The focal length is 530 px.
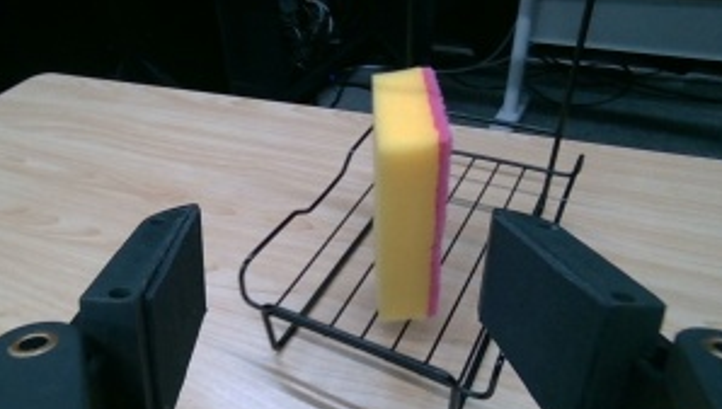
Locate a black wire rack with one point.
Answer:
[321,301]

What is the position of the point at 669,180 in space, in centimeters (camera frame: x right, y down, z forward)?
(22.8, -1.7, 42.1)

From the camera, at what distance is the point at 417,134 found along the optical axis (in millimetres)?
216

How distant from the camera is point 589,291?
0.077 meters

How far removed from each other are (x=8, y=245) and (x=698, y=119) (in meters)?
1.878

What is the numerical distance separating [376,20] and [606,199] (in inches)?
67.12

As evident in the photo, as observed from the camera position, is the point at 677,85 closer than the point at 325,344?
No

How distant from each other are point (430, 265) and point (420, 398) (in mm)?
80

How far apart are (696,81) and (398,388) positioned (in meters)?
2.016

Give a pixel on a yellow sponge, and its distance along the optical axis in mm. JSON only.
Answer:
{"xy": [410, 194], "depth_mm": 225}

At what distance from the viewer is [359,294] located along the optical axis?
342mm

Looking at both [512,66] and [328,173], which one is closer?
[328,173]

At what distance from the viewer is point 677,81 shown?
6.282ft

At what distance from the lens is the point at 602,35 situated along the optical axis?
5.131 feet

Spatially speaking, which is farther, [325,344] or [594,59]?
[594,59]

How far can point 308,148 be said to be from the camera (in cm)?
48.3

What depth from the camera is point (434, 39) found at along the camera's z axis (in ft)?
6.728

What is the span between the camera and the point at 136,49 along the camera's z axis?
147.2 centimetres

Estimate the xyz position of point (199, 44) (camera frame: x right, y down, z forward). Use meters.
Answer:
(-0.426, -0.421, 1.361)
